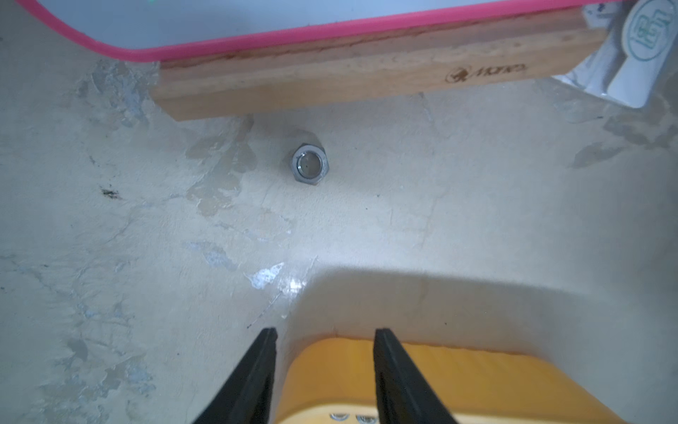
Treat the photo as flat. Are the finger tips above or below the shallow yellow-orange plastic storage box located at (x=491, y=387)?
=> above
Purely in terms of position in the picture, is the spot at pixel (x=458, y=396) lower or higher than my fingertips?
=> lower
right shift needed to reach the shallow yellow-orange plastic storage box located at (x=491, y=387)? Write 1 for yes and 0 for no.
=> 1
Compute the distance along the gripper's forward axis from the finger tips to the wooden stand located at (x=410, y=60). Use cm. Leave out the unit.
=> 5.0
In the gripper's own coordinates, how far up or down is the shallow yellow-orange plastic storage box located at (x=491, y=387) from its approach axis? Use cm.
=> down: 7.0
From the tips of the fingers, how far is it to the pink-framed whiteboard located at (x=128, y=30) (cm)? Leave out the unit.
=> 13.1
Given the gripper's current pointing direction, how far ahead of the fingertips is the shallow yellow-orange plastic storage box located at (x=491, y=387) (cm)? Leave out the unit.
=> 2.0
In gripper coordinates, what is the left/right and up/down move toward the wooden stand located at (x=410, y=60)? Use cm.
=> right: 3.3 / up: 9.4
